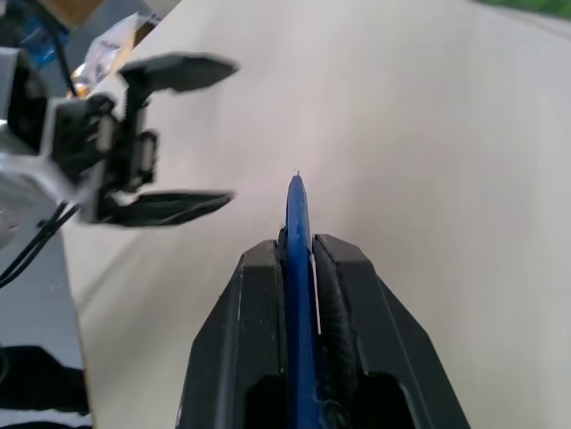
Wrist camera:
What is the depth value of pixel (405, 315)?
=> Roughly 6.7 cm.
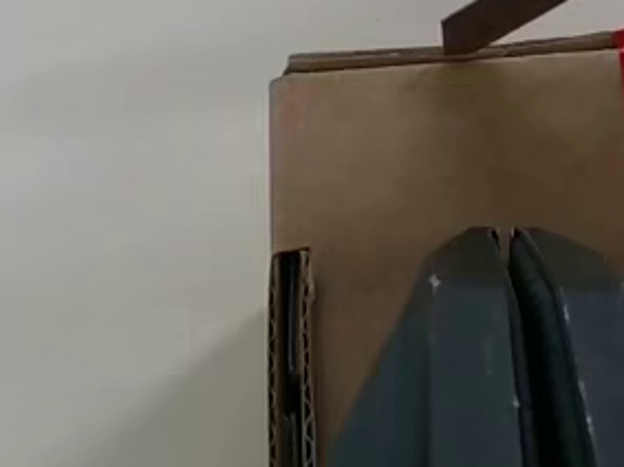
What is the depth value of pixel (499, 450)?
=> Roughly 6.0 cm.
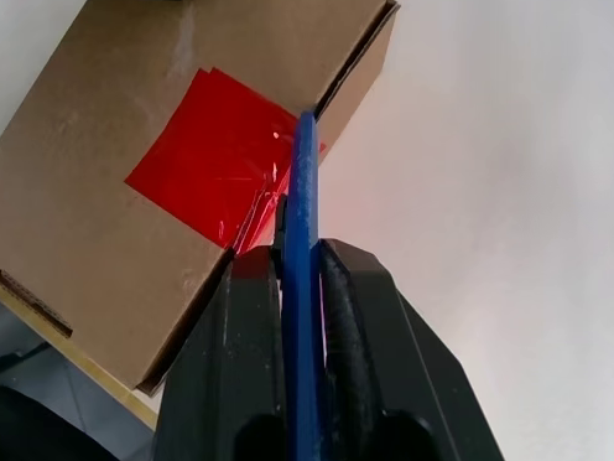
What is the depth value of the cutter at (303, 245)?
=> Roughly 9.2 cm.
